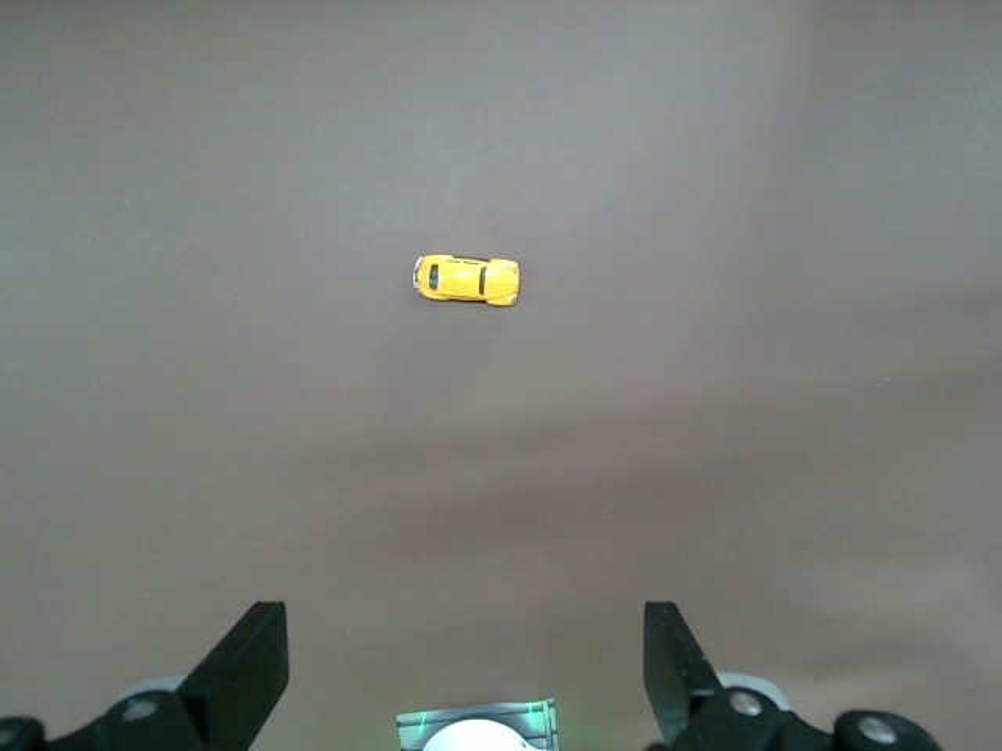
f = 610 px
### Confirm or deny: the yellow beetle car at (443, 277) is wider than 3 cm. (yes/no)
yes

